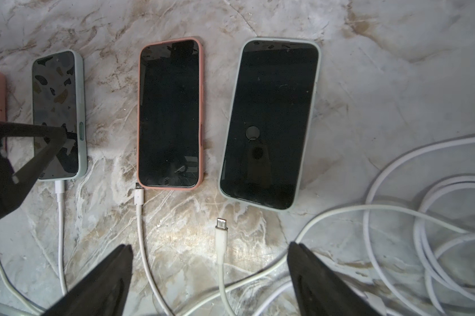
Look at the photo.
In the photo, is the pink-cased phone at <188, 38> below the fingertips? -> No.
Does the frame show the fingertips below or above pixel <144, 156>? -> In the frame, the fingertips are below pixel <144, 156>.
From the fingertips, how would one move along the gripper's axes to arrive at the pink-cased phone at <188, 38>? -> To get to the pink-cased phone at <188, 38>: 3 cm left, 9 cm up and 16 cm forward.
